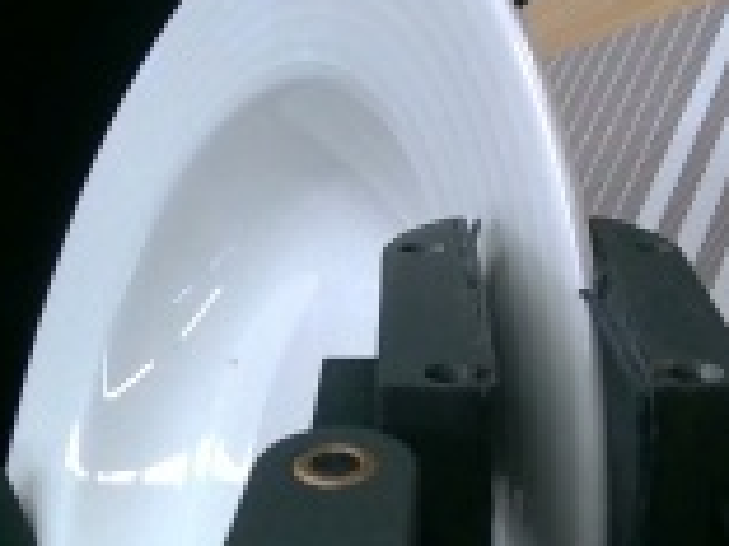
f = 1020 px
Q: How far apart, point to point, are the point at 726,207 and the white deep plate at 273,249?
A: 6.9 inches
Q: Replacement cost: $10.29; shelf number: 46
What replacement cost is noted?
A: $10.29
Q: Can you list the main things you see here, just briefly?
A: White dish, dark gripper, striped surface
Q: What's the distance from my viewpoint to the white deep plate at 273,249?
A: 8.3 inches
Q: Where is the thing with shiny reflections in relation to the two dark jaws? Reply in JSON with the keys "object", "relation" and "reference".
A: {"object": "white dish", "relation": "between", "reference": "dark gripper jaws"}
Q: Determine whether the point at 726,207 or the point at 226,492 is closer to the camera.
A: the point at 226,492
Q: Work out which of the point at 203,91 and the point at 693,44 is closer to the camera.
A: the point at 203,91
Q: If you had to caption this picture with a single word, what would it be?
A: Grasping
